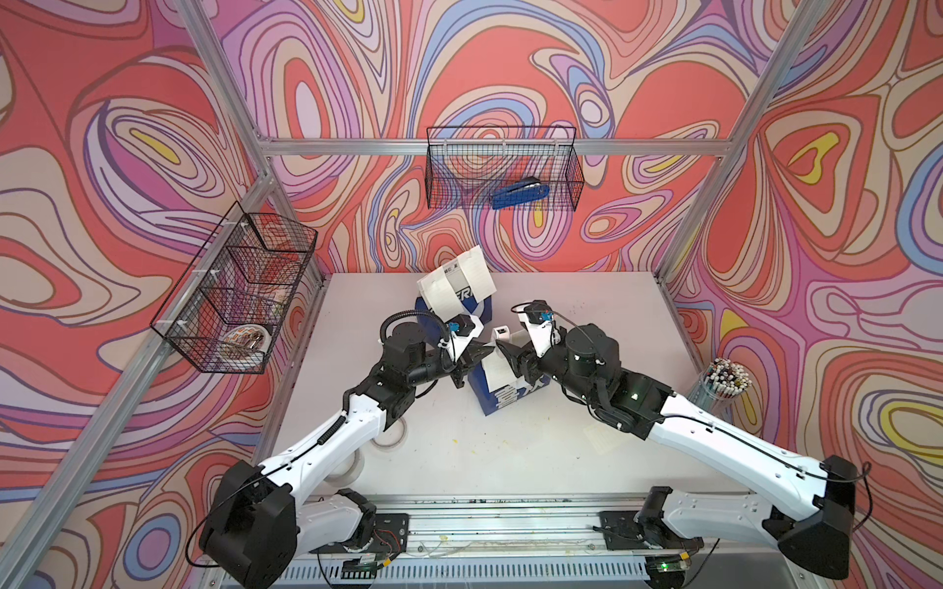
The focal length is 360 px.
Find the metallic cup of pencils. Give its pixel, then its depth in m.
(725, 378), 0.774 m
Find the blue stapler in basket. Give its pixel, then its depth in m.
(522, 195), 0.924 m
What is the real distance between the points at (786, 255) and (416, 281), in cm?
81.0
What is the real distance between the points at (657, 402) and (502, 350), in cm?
25.4
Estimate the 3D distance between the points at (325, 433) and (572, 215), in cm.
91.6
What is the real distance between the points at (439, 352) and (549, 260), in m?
0.692
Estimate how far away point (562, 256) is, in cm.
121.5
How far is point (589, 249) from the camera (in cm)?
119.2
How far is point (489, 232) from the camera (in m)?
1.146
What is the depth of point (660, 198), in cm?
105.1
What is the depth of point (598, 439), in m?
0.883
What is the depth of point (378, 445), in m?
0.851
